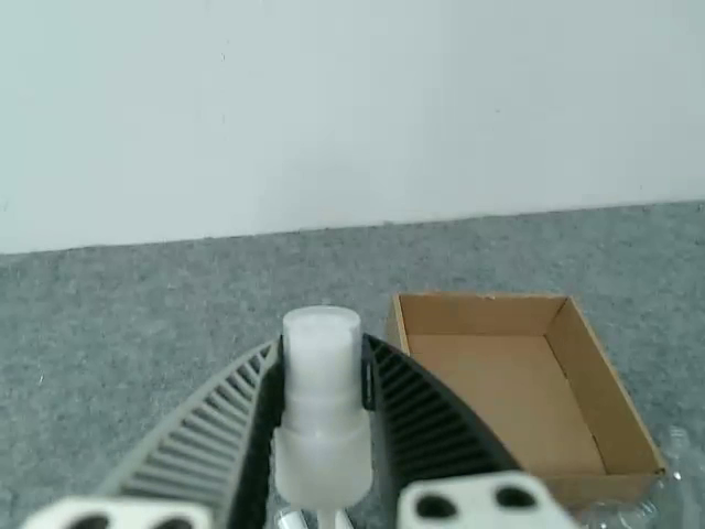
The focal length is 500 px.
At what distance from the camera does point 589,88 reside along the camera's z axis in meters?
0.498

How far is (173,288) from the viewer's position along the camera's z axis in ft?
1.406

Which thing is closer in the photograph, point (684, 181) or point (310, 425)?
point (310, 425)

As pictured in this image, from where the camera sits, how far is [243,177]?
474 millimetres

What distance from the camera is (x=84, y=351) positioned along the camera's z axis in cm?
37.6

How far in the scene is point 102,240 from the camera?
48.6 cm

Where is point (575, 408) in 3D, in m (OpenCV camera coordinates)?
(0.175, 0.108, 0.388)

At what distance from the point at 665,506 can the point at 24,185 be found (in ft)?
1.788

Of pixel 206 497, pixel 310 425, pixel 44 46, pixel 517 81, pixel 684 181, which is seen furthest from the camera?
pixel 684 181

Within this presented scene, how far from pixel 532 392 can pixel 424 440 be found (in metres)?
0.335

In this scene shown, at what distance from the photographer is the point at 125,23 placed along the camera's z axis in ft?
1.222

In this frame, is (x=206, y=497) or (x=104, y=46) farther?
(x=104, y=46)

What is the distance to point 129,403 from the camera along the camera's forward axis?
0.349 metres

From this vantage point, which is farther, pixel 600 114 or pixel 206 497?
pixel 600 114

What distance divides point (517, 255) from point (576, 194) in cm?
13.7

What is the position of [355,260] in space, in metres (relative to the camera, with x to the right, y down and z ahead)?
(0.004, -0.009, 0.489)

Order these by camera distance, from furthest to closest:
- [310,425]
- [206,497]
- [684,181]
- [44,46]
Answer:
[684,181] → [44,46] → [310,425] → [206,497]

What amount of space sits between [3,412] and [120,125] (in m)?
0.236

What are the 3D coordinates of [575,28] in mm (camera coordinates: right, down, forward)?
(202, -217, 448)

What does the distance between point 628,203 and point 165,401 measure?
0.575 meters

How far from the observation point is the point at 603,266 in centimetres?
52.3

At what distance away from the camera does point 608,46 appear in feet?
1.533

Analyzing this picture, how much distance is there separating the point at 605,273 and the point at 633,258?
49mm
